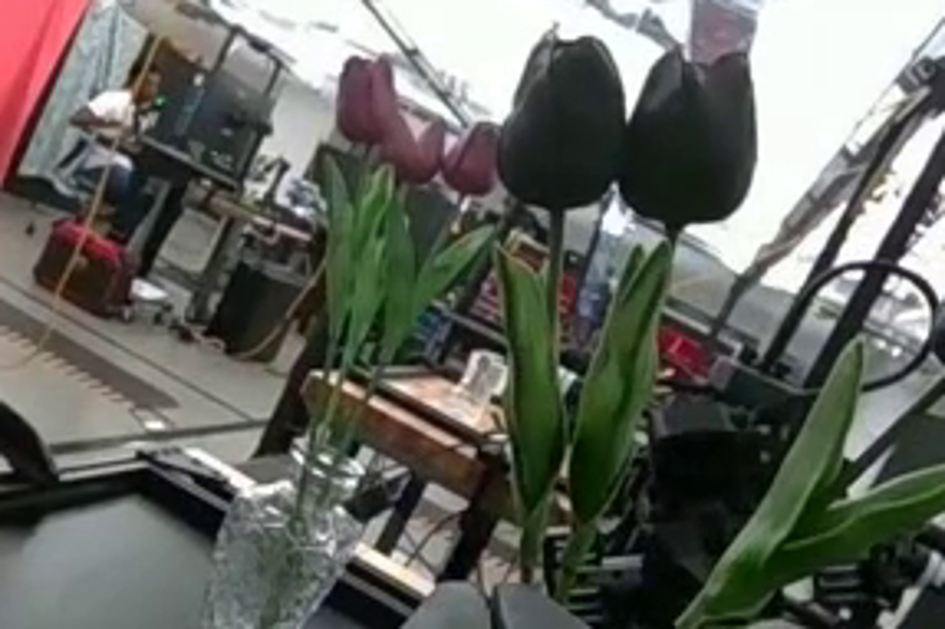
Can you estimate how far the dark tulip located at (689,169) is from the green leaf located at (623,363)? Report lengths in millimeters. Reply in plain English.

Roughly 57 millimetres.

need width of the dark tulip located at (689,169)
Report lengths in millimeters. Reply in plain English.

Around 35 millimetres across.

From the camera, how far is the green leaf located at (623,363)? Report lengths in millimeters. Reply in plain English.

It's 308 millimetres away.

